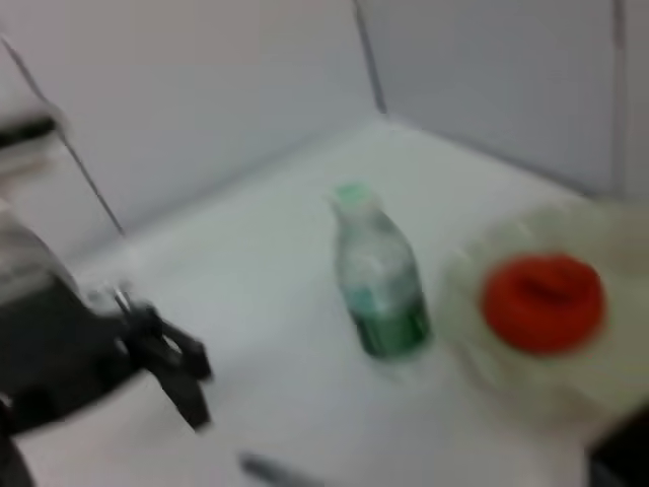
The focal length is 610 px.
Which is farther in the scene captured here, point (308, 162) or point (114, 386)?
point (308, 162)

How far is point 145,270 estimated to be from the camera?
700 millimetres

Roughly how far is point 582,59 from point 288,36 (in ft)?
1.31

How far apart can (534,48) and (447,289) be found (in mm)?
259

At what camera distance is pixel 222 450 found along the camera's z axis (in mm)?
473

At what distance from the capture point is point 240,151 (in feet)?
2.82

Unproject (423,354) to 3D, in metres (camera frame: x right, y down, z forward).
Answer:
(0.075, 0.089, 0.497)

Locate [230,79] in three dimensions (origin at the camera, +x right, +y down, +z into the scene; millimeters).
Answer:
(-130, -214, 800)

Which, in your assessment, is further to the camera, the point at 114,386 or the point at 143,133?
the point at 143,133

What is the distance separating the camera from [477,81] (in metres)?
0.68

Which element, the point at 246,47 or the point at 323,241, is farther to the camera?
the point at 246,47

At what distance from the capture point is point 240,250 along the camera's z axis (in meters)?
0.68

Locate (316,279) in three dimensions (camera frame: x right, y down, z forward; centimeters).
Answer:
(-1.4, 3.4, 60.7)

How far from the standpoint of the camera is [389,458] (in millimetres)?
433

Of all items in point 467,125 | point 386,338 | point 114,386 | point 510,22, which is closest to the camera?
point 114,386

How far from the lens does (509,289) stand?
0.46m

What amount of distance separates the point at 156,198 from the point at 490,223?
0.46 m

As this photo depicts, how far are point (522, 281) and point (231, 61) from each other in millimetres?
500

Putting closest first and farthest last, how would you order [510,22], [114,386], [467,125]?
1. [114,386]
2. [510,22]
3. [467,125]

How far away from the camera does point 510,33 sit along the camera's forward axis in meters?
0.60

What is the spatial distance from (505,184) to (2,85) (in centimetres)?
56.0

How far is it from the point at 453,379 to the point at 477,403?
0.03m

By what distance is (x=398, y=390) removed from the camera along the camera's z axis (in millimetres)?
477
